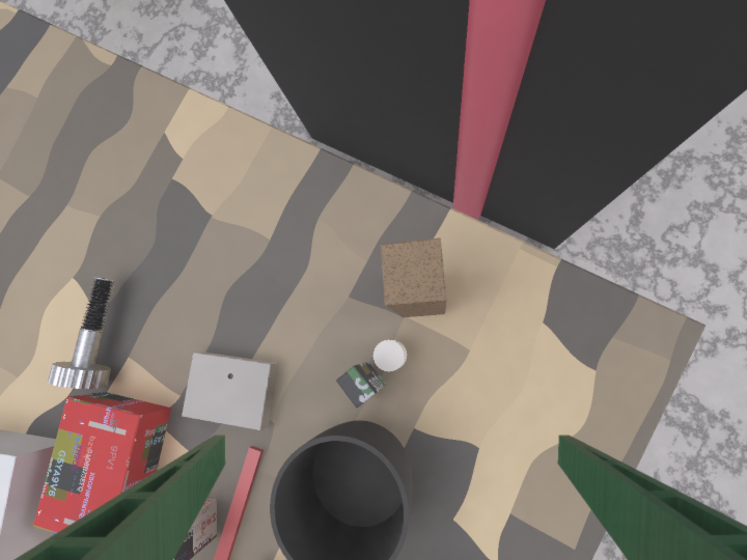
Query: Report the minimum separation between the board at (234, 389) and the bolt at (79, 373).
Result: 68 millimeters.
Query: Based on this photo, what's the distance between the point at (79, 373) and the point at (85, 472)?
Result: 69 millimeters.
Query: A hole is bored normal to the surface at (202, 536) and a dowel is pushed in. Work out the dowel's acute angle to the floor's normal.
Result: 90°.
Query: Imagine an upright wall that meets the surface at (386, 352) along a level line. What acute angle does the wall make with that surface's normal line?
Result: 0°.
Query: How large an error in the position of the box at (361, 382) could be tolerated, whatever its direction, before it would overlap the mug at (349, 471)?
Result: 14 millimeters.
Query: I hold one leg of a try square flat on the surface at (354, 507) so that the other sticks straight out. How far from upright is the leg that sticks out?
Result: 0°.
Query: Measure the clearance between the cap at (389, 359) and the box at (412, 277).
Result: 18 millimeters.
